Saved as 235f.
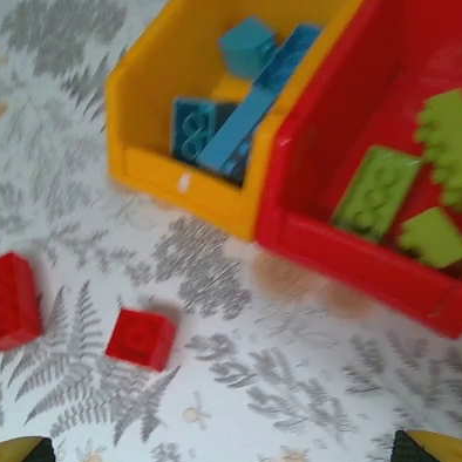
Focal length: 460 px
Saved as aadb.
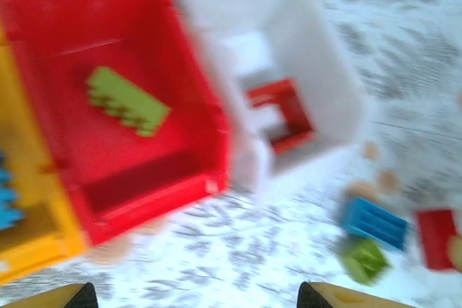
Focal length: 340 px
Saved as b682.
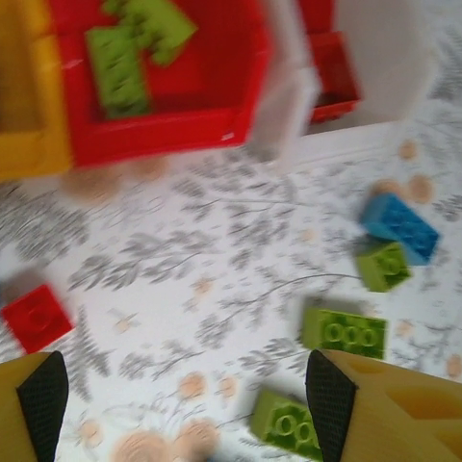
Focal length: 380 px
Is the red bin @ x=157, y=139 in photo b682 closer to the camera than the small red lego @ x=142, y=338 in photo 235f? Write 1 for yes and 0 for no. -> 1
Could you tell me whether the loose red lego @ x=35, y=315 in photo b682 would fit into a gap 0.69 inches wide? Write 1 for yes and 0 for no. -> 0
